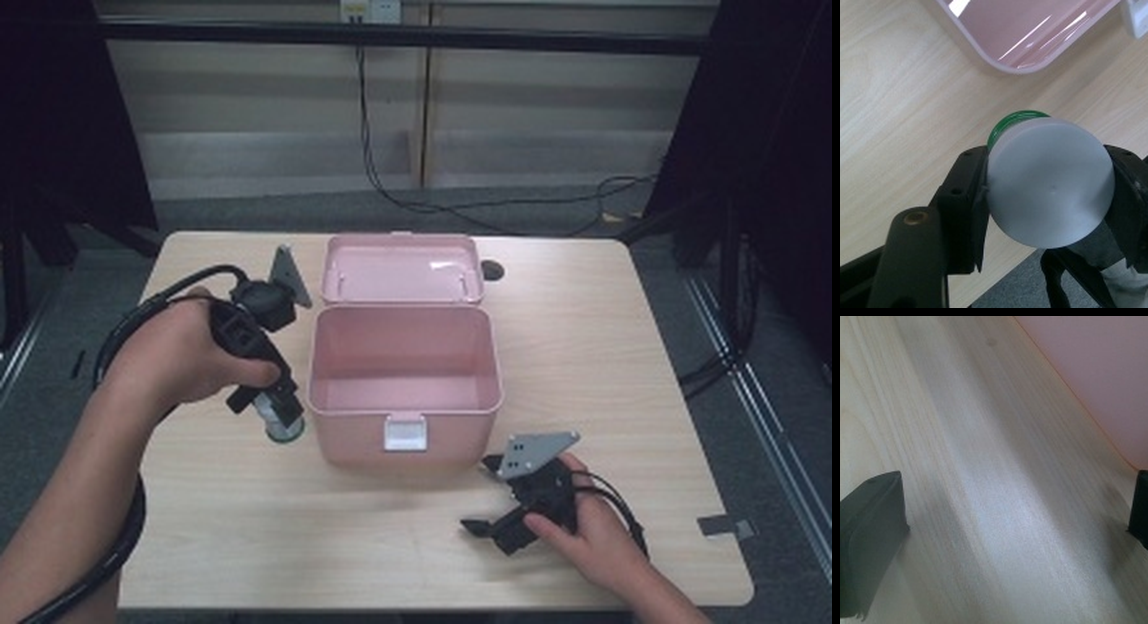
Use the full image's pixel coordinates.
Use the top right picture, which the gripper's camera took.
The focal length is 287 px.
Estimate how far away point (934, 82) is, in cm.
25.7
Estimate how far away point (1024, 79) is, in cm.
27.3
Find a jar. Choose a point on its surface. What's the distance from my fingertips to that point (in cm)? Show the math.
Where the fingertips would meet: at (1042, 169), depth ≈ 11.4 cm
Jar: at (1048, 190), depth ≈ 8.9 cm
Forward = object depth − fingertip depth = 8.9 − 11.4 = -2.5 cm
Right of the fingertips ≈ 0.0 cm
Down from the fingertips ≈ 0.5 cm
Straight-line distance = √(forward² + right² + down²) = √((-2.5)² + 0.0² + 0.5²) = 2.5 cm
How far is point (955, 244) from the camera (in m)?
0.076
